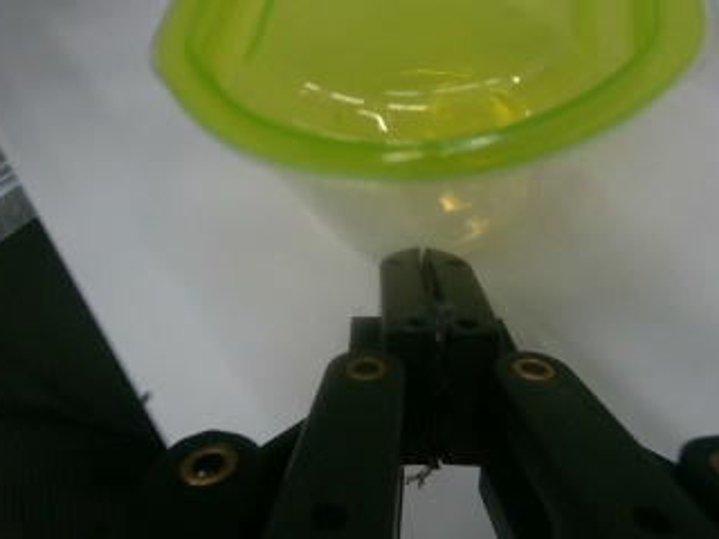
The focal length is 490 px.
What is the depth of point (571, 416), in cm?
6.1
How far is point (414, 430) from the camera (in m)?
0.078
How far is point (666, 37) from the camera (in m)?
0.161
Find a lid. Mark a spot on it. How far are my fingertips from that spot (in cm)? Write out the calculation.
Where the fingertips would meet: pixel (410, 297), depth ≈ 11.2 cm
Lid: pixel (385, 88), depth ≈ 16.8 cm
Forward = object depth - fingertip depth = 16.8 - 11.2 = 5.6 cm
Right of the fingertips ≈ -0.4 cm
Down from the fingertips ≈ -6.9 cm
Distance = √(forward² + right² + down²) = √(5.6² + (-0.4)² + (-6.9)²) = 8.9 cm
